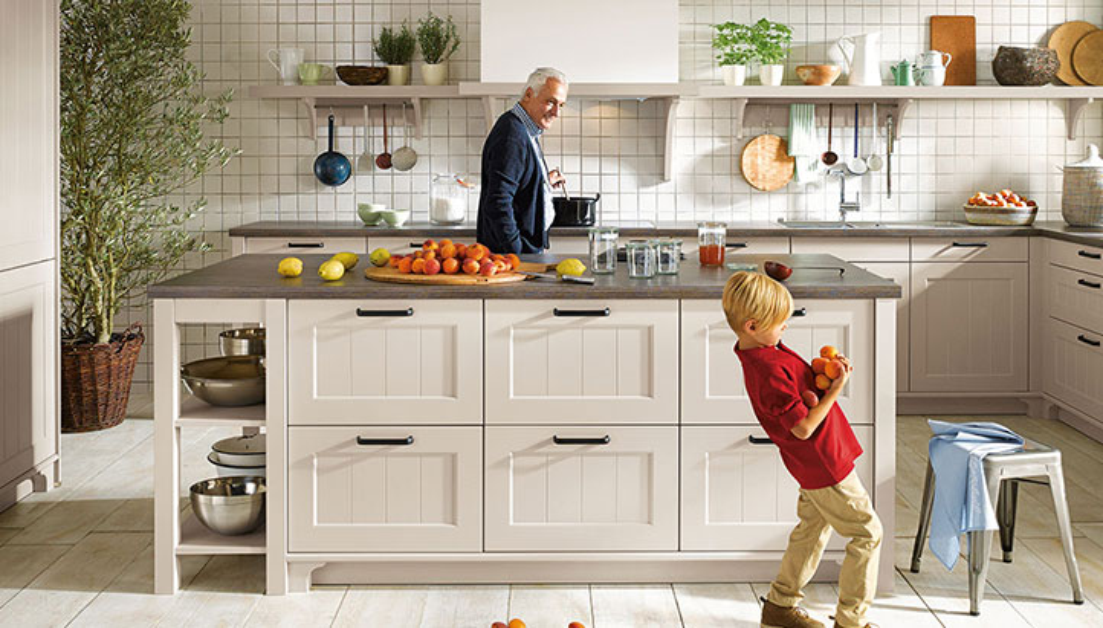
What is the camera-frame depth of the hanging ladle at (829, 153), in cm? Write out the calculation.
Edges: (829, 103), (829, 167)
Real span across the line of sight ≈ 31.5 cm
Span in the image = 167 - 103 = 64 px
Focal length ≈ 1230 px
Distance = focal length * real span / span in the image = 1230 * 31.5 / 64 = 605.4 cm
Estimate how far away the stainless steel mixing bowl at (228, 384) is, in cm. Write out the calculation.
Edges: (181, 381), (265, 381)
Real span across the line of sight ≈ 22.9 cm
Span in the image = 265 - 181 = 84 px
Distance = focal length * real span / span in the image = 1230 * 22.9 / 84 = 335.3 cm
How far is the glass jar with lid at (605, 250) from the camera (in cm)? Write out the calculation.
Edges: (603, 227), (603, 274)
Real span across the line of sight ≈ 13.5 cm
Span in the image = 274 - 227 = 47 px
Distance = focal length * real span / span in the image = 1230 * 13.5 / 47 = 353.3 cm
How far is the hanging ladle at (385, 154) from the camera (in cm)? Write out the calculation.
Edges: (381, 106), (387, 170)
Real span across the line of sight ≈ 31.6 cm
Span in the image = sqrt((387 - 381)^2 + (170 - 106)^2) = 64 px
Distance = focal length * real span / span in the image = 1230 * 31.6 / 64 = 607.3 cm
